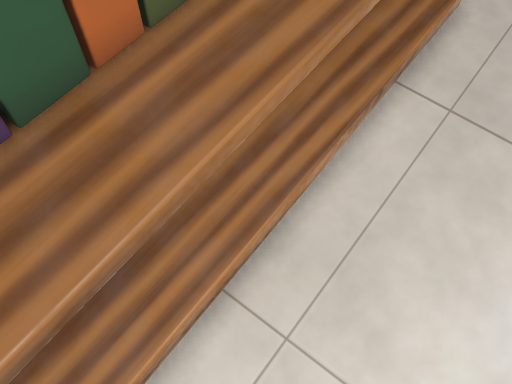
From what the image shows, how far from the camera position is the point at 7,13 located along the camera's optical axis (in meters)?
0.321

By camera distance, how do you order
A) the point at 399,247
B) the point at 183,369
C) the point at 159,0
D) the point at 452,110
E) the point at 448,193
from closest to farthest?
the point at 159,0 < the point at 183,369 < the point at 399,247 < the point at 448,193 < the point at 452,110

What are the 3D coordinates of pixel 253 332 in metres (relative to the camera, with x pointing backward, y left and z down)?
(-0.632, 0.003, 0.189)

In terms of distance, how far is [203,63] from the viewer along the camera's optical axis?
1.408 feet

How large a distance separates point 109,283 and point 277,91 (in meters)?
0.353

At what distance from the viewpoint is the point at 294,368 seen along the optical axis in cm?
61.0

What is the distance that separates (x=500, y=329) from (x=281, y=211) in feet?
1.115

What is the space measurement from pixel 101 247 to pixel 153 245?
0.998 ft

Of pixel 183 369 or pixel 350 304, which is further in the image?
pixel 350 304

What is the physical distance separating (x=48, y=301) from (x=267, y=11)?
1.086 feet

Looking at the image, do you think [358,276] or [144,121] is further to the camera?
[358,276]

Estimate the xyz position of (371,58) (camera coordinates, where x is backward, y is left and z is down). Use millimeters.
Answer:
(-823, -203, -234)

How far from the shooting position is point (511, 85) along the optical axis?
86.5 centimetres

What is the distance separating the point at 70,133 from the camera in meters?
0.387

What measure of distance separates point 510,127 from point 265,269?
1.653 ft

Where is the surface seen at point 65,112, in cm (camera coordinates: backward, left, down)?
(-39.8, 16.2, -6.7)

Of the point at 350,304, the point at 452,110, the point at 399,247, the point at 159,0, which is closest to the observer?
the point at 159,0

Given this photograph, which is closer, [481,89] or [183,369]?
[183,369]

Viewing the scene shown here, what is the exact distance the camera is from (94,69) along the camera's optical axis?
423 millimetres

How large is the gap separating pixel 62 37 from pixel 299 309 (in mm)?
452

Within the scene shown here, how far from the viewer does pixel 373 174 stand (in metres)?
0.762

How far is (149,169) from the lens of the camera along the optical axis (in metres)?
0.371

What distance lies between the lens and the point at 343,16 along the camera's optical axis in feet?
1.525
